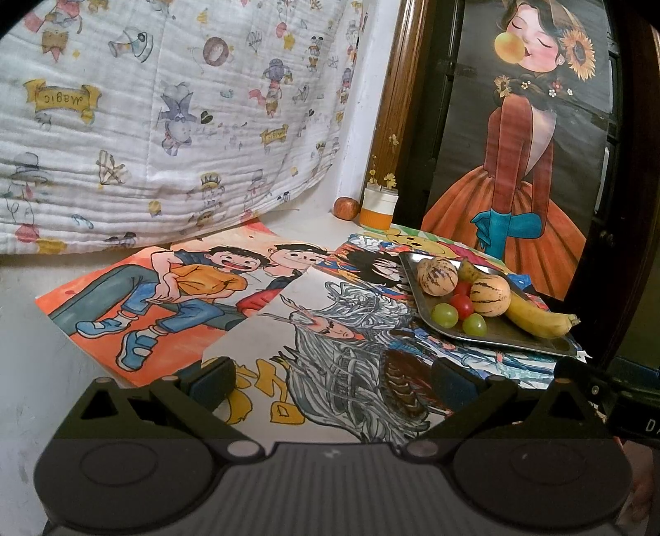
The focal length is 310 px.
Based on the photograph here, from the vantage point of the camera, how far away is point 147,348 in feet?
0.54

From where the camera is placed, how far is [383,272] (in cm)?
42.5

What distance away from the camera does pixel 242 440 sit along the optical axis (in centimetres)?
6.2

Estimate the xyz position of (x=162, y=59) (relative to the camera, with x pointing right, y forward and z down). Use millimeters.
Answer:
(-153, 186, -202)

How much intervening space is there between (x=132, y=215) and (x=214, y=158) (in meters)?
0.12

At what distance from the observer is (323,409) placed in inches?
5.71

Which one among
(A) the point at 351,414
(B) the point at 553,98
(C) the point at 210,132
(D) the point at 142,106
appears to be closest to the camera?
(A) the point at 351,414

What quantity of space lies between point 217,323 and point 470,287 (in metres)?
0.30

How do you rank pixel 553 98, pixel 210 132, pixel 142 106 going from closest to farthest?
1. pixel 142 106
2. pixel 210 132
3. pixel 553 98

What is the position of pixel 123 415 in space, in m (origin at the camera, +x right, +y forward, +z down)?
(-0.054, 0.061, 0.034)

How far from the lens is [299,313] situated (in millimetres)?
259

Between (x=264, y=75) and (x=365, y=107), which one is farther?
(x=365, y=107)

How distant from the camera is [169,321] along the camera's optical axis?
201mm

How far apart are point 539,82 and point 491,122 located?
265 millimetres

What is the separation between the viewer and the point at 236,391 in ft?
0.46

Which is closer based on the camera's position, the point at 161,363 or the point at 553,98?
the point at 161,363

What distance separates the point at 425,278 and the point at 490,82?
0.87m

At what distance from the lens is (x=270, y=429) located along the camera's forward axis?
0.12 metres

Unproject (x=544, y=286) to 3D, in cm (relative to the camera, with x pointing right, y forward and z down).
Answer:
(73.8, 88.8, 0.4)

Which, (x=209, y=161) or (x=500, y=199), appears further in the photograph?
(x=500, y=199)

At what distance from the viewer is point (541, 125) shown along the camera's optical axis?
0.73 metres

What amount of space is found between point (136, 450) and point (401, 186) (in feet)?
3.33

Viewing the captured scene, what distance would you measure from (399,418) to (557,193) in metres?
1.02
